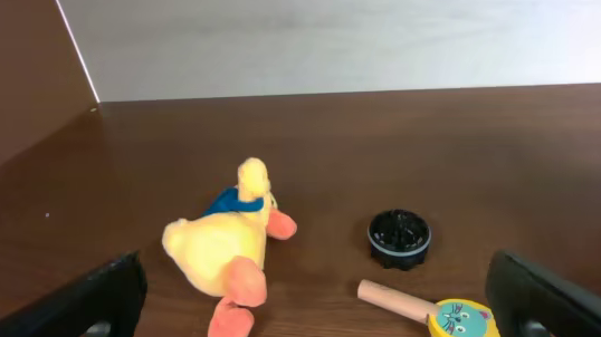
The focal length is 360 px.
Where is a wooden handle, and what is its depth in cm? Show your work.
Pixel: (402, 304)
Edge pixels: (359, 289), (435, 315)
Apparent size = sqrt((435 - 359)^2 + (315 - 289)^2) = 80 px
Real size ≈ 5.7 cm
Depth = focal length * real size / apparent size = 360 * 5.7 / 80 = 25.6 cm
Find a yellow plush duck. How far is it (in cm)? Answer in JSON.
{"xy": [213, 246], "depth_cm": 26.7}
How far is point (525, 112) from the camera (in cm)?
50.3
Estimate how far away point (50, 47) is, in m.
0.615
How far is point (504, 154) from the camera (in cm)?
42.3
